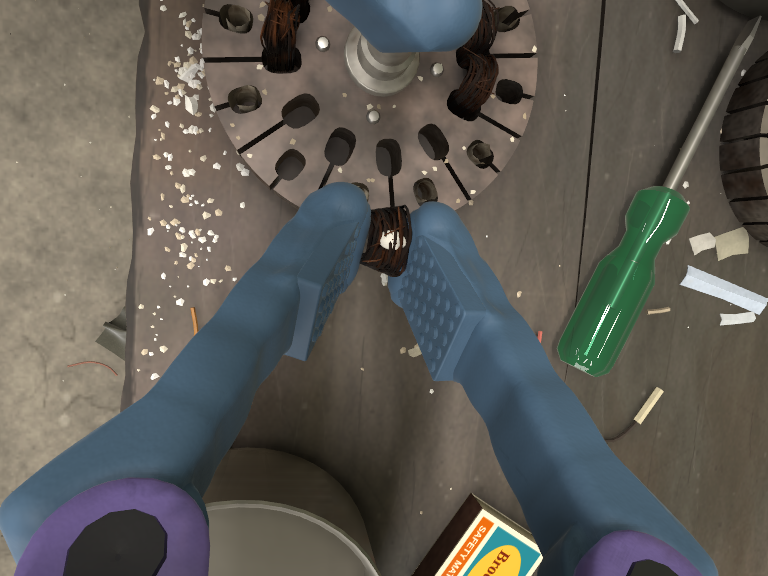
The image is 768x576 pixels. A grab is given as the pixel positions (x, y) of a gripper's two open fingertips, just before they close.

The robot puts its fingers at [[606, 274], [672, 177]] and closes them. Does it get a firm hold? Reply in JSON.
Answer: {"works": false, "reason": "finger_hits_object"}

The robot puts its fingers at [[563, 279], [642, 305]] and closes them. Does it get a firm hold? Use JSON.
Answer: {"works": true}

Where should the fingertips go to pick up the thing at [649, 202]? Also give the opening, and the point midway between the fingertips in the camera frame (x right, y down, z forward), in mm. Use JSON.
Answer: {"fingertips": [[523, 296], [660, 328]], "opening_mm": 71, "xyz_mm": [93, 11, 219]}

